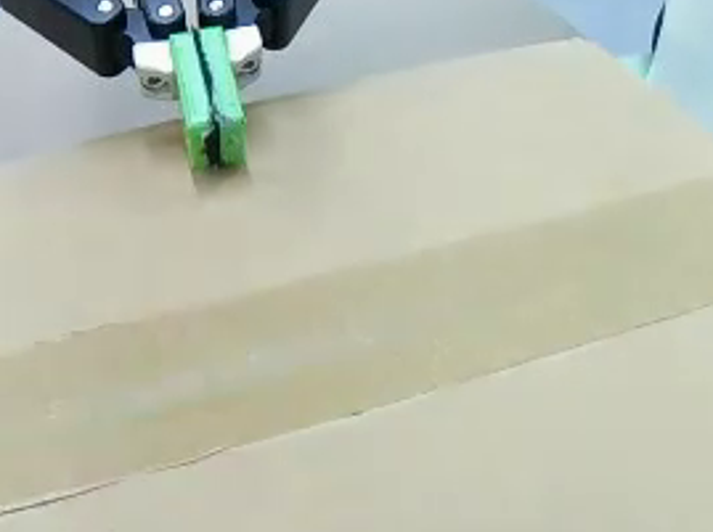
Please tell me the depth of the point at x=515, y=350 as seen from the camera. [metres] Approximately 0.220 m.
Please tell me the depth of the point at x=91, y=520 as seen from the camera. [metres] Approximately 0.187 m.
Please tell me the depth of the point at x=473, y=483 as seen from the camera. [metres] Approximately 0.190 m.
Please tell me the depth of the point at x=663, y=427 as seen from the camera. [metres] Approximately 0.199 m.
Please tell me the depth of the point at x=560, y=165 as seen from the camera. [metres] Approximately 0.280 m.
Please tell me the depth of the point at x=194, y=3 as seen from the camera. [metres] Approximately 0.298 m.
